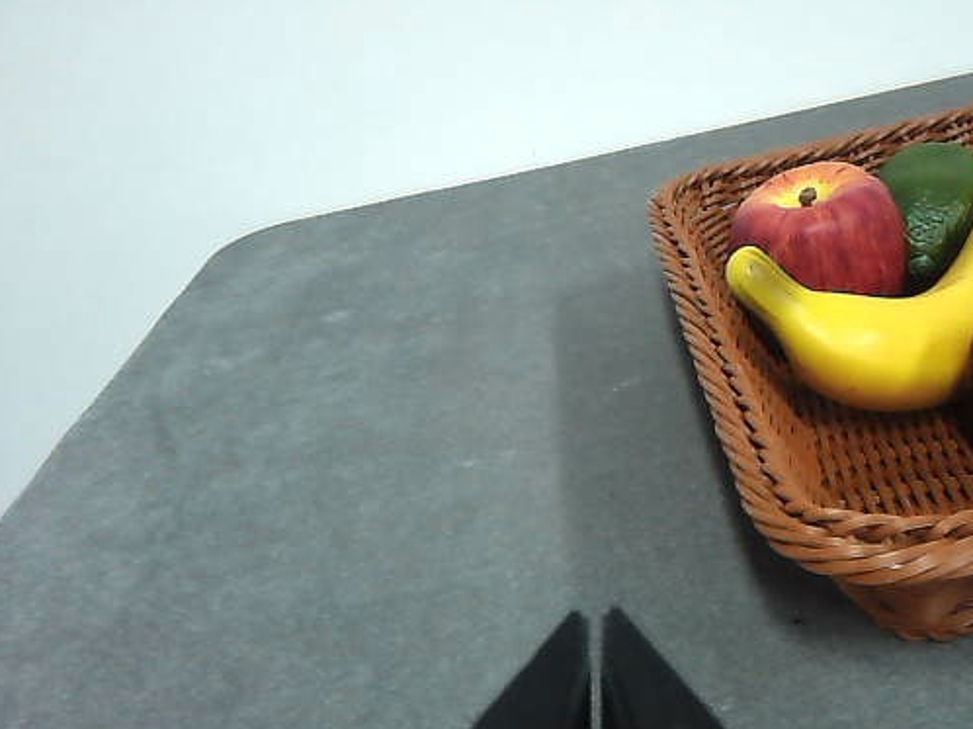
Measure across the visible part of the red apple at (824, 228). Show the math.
Physical size ≈ 6.5 cm
Edge pixels: (731, 228), (903, 228)
Apparent size = 903 - 731 = 172 px
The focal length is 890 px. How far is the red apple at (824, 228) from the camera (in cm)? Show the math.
Depth = focal length * physical size / apparent size = 890 * 6.5 / 172 = 33.6 cm
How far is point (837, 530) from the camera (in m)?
0.211
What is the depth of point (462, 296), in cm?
53.0
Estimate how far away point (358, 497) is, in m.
0.373
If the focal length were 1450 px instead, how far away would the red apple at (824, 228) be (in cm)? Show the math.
Depth = focal length * physical size / apparent size = 1450 * 6.5 / 172 = 54.8 cm
